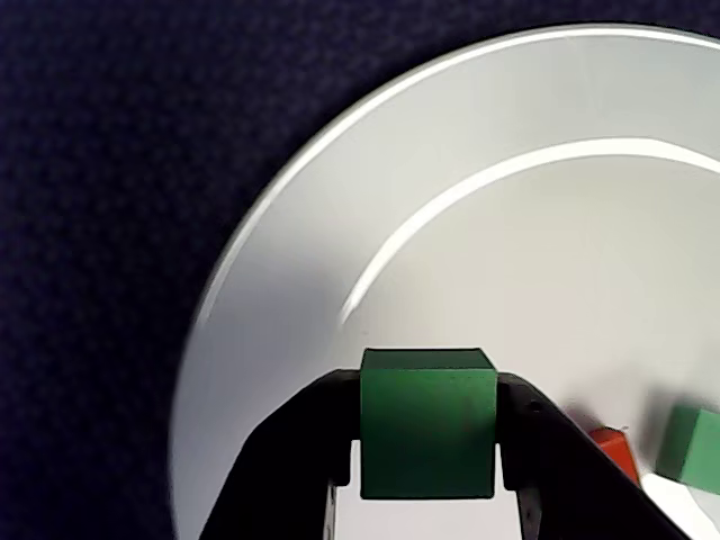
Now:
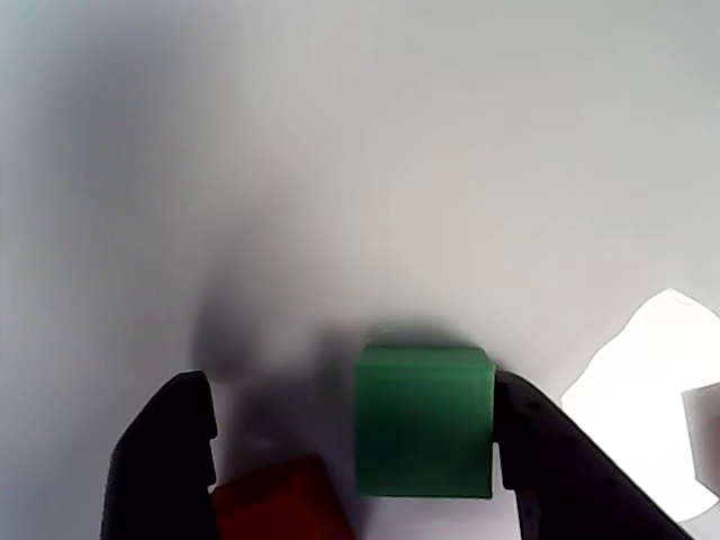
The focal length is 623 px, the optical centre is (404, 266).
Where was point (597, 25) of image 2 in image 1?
out of view
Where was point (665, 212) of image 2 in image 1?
out of view
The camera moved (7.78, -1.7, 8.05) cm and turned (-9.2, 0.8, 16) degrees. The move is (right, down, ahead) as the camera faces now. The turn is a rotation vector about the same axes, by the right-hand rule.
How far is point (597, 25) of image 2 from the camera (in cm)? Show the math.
Same point in image 1: out of view, so can't triangulate
Estimated depth: about 11.4 cm
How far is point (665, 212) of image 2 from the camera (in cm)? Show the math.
Same point in image 1: out of view, so can't triangulate
Estimated depth: about 11.3 cm
